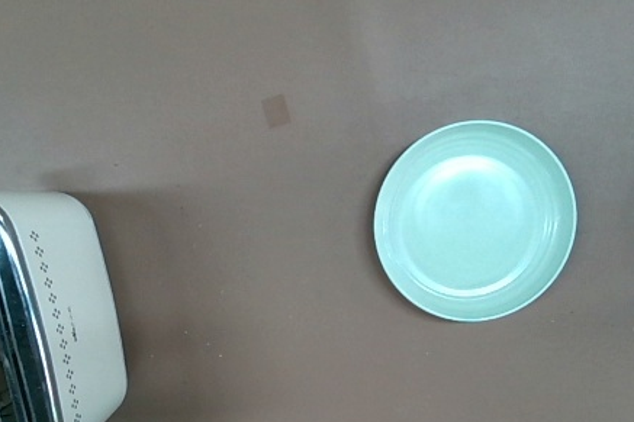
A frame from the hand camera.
Question: Is the width of the green plate located at (475, 221) smaller than 9.1 centimetres?
Answer: No

Question: answer left or right: which way must the green plate located at (475, 221) move to be horizontally centred in the image?
Answer: Left

